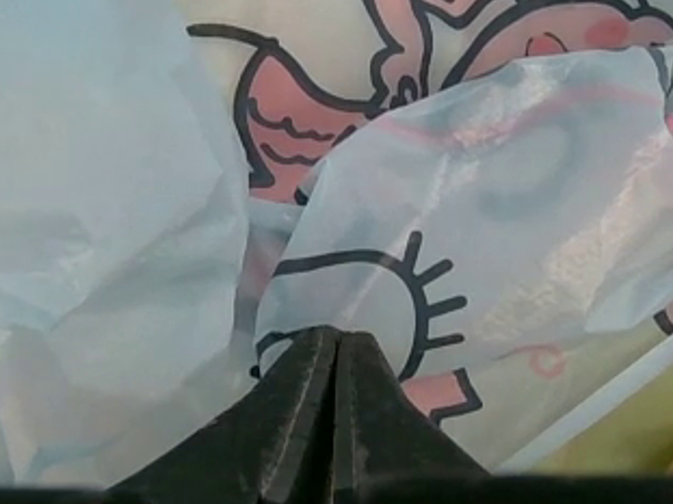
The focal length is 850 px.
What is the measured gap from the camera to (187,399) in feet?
0.548

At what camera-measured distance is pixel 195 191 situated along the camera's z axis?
0.537ft

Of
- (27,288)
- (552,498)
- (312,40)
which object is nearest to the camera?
(552,498)

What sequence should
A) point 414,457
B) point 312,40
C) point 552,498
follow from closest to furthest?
point 552,498 → point 414,457 → point 312,40

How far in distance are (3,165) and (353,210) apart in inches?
2.61

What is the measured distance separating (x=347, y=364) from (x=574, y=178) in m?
0.076

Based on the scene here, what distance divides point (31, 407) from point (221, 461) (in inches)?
3.26

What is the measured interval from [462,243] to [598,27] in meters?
0.126

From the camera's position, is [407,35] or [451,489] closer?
[451,489]

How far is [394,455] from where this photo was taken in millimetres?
90

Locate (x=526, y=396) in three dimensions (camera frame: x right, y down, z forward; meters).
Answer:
(0.041, 0.031, 0.182)

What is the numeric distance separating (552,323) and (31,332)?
103 mm

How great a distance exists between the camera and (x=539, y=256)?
171 millimetres

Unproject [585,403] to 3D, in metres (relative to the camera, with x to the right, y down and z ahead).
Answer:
(0.056, 0.034, 0.186)

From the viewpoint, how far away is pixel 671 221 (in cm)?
18.1

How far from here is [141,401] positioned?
0.165 meters

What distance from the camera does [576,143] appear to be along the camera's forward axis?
0.175m

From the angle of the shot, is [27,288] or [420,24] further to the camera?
[420,24]

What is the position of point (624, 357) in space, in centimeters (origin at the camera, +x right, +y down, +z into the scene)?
(6.5, 2.4, 18.8)

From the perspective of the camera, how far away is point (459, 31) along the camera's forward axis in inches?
9.88

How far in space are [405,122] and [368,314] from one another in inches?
1.58

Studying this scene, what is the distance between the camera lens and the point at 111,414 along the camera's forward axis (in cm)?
16.3

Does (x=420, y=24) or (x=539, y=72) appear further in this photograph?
(x=420, y=24)
